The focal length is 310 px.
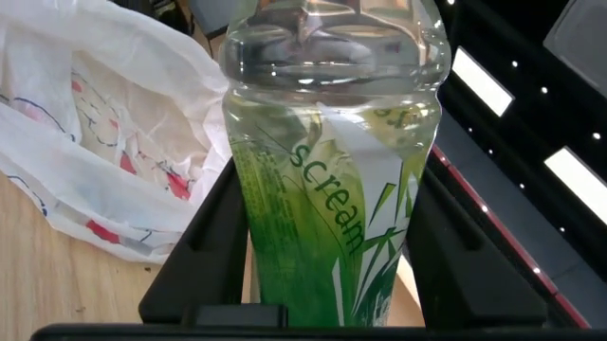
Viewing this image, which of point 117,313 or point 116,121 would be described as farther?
point 116,121

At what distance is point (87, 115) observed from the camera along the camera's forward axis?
0.937 ft

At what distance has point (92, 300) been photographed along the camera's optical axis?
0.608ft

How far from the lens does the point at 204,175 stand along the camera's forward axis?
1.289ft

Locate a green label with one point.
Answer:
(331, 227)

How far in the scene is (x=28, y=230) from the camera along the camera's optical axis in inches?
6.91

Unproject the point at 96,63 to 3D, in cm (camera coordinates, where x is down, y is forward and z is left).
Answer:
(-11.2, 32.7, 21.9)

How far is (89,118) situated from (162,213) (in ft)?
0.413

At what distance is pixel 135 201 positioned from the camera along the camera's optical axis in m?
0.223

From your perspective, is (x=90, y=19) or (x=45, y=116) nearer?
(x=45, y=116)

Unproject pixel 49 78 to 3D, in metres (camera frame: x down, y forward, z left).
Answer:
(-0.077, 0.259, 0.212)

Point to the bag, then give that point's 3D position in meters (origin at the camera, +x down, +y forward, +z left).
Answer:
(95, 142), at (-0.025, 0.276, 0.185)

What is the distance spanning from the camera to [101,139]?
0.284 m

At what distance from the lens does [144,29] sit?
326mm

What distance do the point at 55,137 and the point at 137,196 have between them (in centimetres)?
6.2

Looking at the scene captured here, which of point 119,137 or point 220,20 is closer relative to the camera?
point 119,137

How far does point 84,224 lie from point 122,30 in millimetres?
217

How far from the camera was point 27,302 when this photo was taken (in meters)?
0.155

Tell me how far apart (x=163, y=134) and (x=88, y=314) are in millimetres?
263
